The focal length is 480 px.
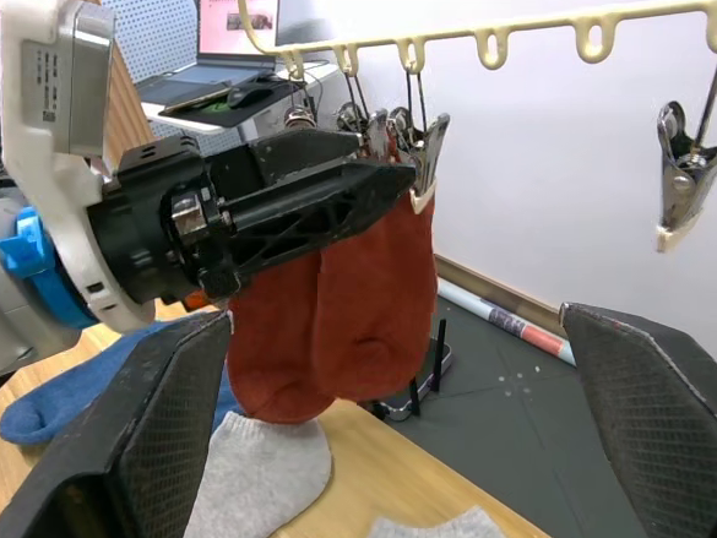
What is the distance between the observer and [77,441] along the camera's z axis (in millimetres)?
60

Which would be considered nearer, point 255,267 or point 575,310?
point 575,310

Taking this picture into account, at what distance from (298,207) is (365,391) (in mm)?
189

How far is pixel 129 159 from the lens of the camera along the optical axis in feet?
0.53

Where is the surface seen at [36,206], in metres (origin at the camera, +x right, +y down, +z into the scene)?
(-0.093, -0.018, 0.136)

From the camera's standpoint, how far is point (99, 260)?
0.15 m

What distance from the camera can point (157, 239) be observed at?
0.15 meters

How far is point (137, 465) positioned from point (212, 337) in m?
0.03

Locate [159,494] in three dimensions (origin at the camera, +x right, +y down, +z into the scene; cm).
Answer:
(-2.8, 3.2, 6.6)

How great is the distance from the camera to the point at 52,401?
0.39 metres

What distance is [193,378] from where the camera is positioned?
3.13 inches

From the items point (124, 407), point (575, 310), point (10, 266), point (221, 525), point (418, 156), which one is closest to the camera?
point (124, 407)

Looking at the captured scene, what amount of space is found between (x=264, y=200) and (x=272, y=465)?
235mm

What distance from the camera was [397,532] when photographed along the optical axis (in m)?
0.29

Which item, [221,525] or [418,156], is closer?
[418,156]

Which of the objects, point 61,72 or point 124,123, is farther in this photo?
point 124,123

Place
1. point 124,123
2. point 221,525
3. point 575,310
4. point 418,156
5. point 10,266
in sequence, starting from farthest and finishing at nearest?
point 124,123 → point 221,525 → point 418,156 → point 10,266 → point 575,310

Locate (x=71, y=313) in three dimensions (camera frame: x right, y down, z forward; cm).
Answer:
(-9.6, 1.5, 15.8)

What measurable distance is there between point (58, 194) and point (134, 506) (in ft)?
0.36

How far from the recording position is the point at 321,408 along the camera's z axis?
32.3 cm

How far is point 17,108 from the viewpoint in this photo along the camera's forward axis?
12.4cm

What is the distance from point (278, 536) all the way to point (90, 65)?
11.03 inches
